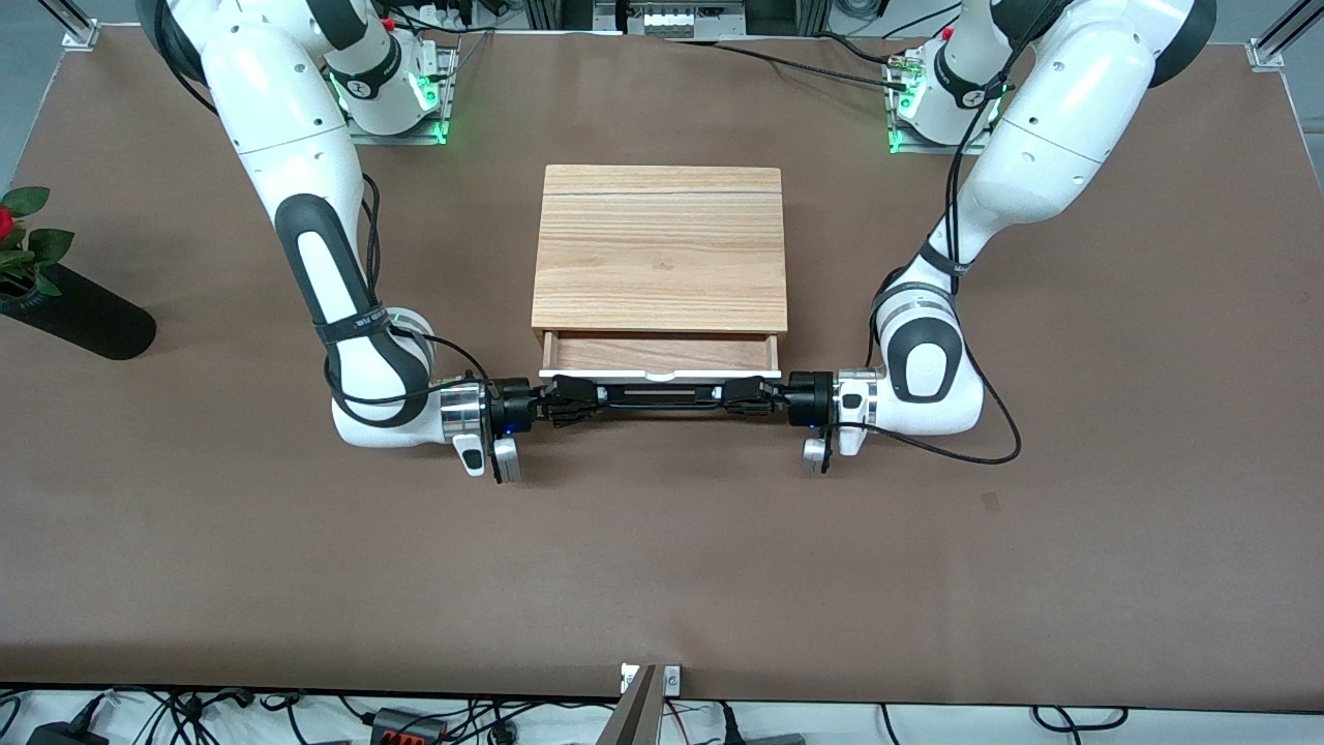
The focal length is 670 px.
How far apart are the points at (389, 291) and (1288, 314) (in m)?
1.54
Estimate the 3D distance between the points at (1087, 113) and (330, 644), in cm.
114.3
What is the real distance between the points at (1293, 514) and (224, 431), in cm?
168.1
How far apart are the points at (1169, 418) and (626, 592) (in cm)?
91.3
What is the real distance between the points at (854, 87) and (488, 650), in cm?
118.5
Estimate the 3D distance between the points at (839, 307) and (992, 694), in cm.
62.5
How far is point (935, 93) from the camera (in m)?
1.19
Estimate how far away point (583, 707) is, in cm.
96.5
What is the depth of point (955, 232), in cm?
82.6
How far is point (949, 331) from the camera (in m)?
0.78
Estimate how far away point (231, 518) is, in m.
1.04
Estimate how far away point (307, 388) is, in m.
1.11
